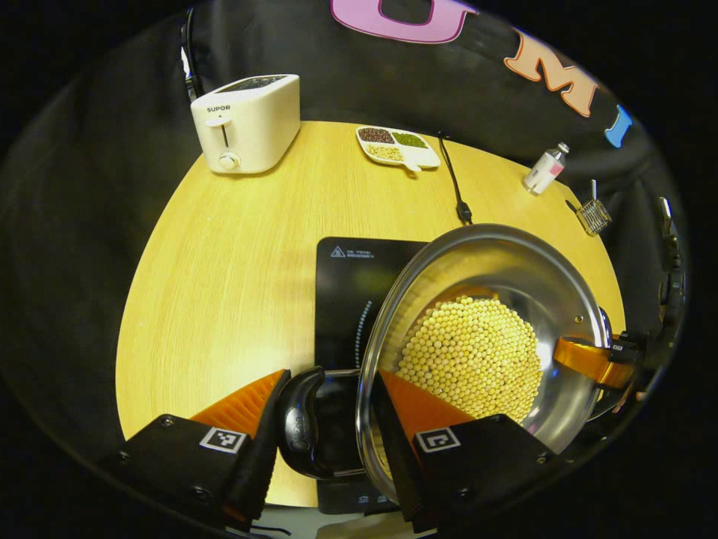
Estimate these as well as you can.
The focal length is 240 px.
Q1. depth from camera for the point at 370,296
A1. 21.3 cm

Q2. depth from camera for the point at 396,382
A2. 12.0 cm

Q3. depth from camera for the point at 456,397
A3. 15.9 cm

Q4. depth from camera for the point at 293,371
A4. 20.9 cm

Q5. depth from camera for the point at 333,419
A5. 15.9 cm

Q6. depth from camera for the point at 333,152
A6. 39.0 cm

